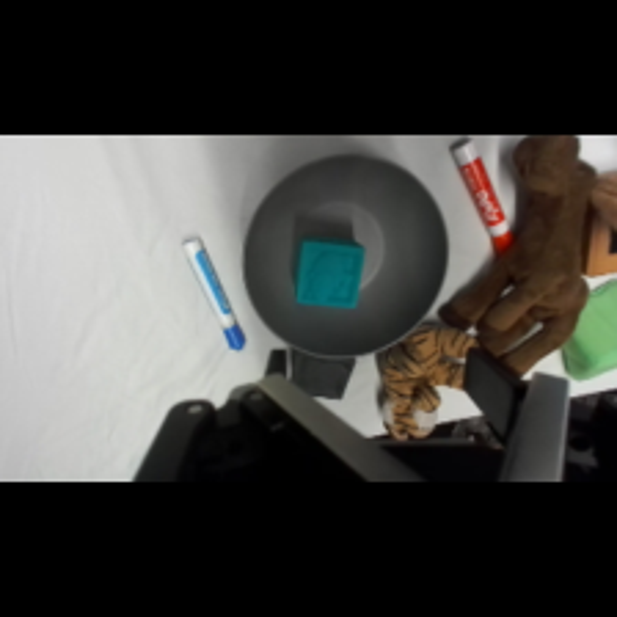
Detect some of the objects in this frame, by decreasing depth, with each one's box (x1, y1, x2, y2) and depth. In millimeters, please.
1. green plastic container: [562, 281, 617, 380]; 353 mm
2. tiger plush toy: [377, 325, 477, 441]; 349 mm
3. blue marker: [185, 240, 245, 350]; 316 mm
4. dark gray bowl: [245, 157, 449, 358]; 311 mm
5. brown plush toy: [441, 135, 595, 375]; 310 mm
6. red marker: [452, 138, 515, 253]; 297 mm
7. teal cube block: [297, 240, 364, 308]; 297 mm

